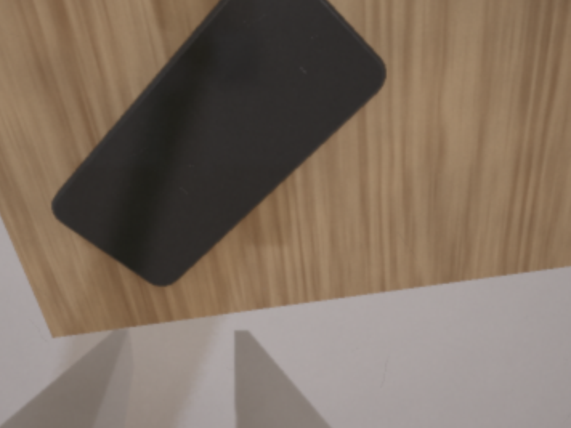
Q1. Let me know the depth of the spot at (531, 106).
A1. Around 226 millimeters.

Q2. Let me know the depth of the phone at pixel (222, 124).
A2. Around 203 millimeters.

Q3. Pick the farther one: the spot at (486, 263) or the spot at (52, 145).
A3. The spot at (486, 263).

